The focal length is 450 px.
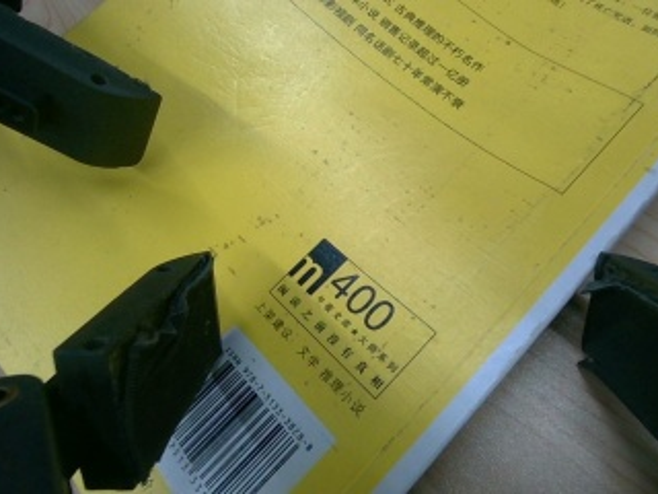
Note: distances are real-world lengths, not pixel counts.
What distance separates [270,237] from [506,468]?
2.75 inches

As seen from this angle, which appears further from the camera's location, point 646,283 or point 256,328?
point 256,328

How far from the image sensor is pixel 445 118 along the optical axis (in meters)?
0.11

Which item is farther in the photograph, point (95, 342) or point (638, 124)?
point (638, 124)

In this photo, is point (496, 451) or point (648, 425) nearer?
point (648, 425)

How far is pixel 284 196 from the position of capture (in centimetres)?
10.2

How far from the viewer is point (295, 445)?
0.09 m

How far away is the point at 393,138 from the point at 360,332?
5.0cm

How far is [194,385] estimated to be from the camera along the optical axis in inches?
3.01

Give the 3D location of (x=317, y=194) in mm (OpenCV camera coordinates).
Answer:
(-2, -12, 100)

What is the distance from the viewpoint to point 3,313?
0.354ft

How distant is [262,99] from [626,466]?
0.383 feet

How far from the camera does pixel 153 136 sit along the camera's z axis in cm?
12.0

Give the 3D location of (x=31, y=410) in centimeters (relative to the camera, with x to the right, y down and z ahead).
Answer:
(-3.5, 1.9, 5.5)

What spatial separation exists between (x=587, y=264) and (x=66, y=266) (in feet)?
0.38

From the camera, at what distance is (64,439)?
0.191 ft

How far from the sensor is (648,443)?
85 mm

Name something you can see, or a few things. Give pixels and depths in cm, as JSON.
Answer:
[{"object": "barcode", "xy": [247, 420], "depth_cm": 9.1}, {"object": "book", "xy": [391, 134], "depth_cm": 10.9}]
